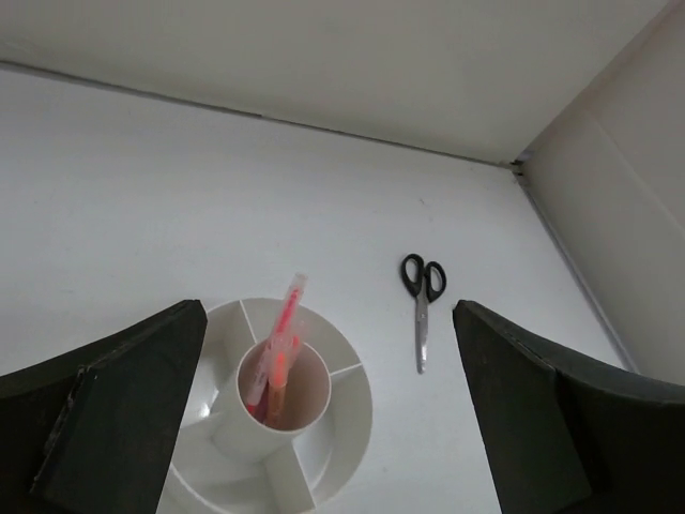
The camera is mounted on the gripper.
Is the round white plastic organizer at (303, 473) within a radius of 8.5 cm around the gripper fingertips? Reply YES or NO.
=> NO
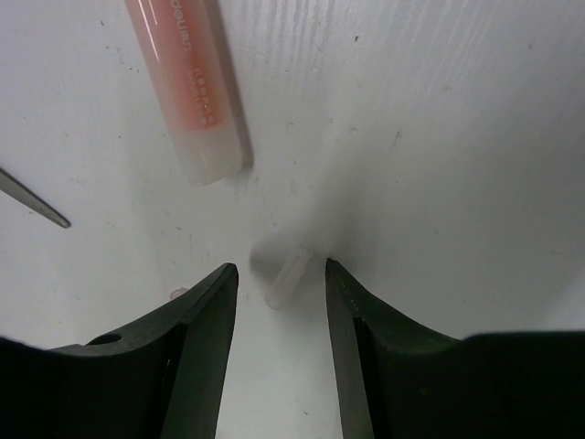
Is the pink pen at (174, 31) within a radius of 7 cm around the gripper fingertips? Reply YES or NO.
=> NO
